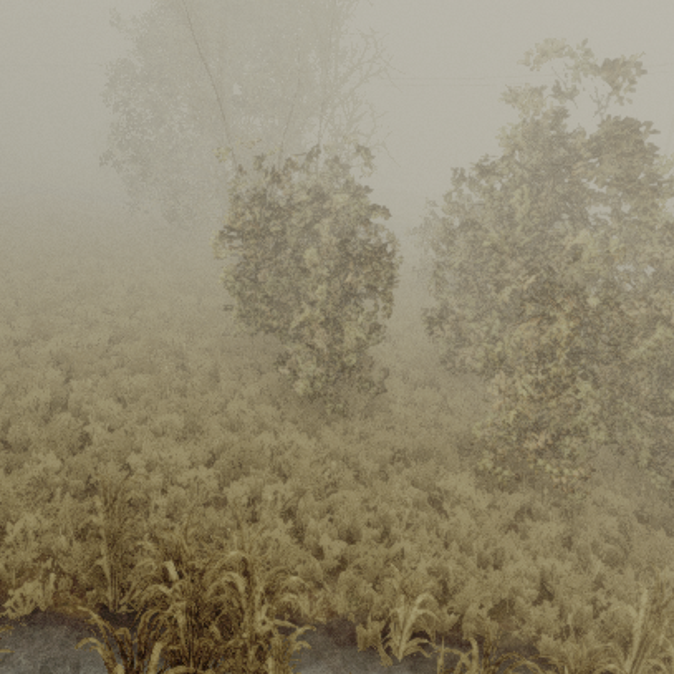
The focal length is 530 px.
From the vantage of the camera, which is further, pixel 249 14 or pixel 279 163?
pixel 249 14

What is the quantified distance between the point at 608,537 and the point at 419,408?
3.85 metres

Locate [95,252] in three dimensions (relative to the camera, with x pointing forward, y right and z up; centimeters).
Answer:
(2200, -1061, 372)

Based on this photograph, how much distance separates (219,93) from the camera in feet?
48.4

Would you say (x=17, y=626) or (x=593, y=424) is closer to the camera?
(x=17, y=626)

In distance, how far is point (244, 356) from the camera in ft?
41.4

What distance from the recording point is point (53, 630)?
5.98m

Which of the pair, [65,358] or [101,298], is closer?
[65,358]

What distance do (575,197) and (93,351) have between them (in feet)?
35.7

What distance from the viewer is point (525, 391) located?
806 cm

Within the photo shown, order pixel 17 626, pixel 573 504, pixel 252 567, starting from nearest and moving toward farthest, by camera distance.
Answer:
1. pixel 252 567
2. pixel 17 626
3. pixel 573 504

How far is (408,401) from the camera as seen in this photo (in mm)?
11822

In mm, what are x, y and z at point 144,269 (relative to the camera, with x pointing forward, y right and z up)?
(19455, -7380, 2627)

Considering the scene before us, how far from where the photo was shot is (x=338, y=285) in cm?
973

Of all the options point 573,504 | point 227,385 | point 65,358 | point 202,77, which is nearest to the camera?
point 573,504

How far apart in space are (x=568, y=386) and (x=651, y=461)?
202 centimetres

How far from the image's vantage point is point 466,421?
1091cm

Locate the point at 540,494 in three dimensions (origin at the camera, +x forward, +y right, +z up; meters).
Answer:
(9.20, 3.23, -2.48)

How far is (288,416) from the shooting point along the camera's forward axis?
10.3 metres

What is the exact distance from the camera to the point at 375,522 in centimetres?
813

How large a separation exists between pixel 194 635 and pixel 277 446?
14.0 feet

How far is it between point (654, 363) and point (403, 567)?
16.8 ft
